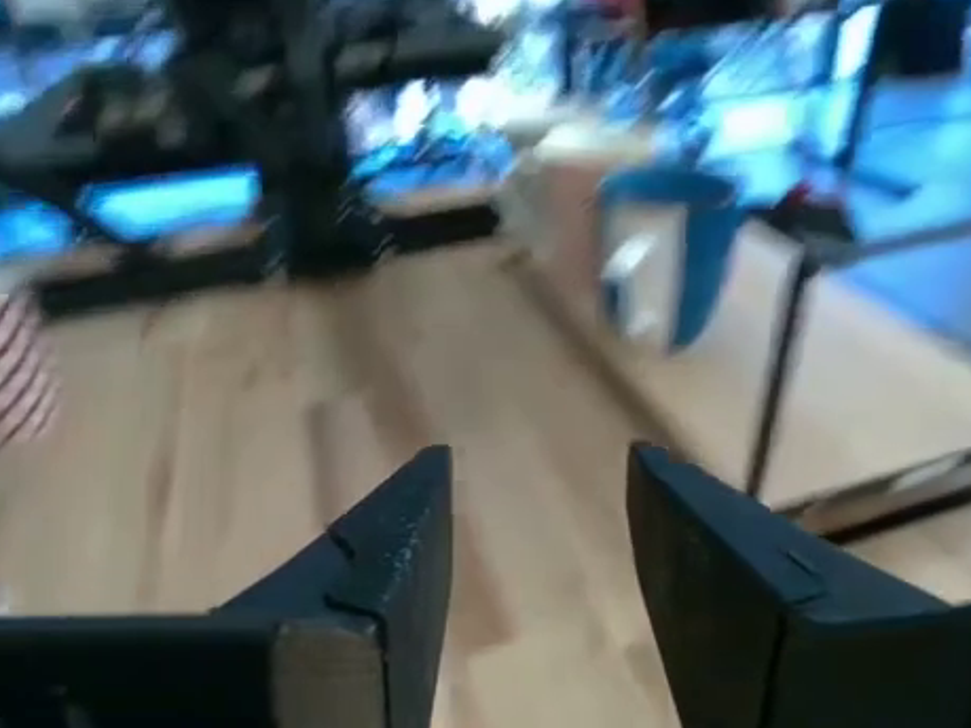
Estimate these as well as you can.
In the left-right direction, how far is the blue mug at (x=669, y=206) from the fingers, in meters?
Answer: Right by 0.096 m
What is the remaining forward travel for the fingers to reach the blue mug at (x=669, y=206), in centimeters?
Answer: Approx. 29.4 cm
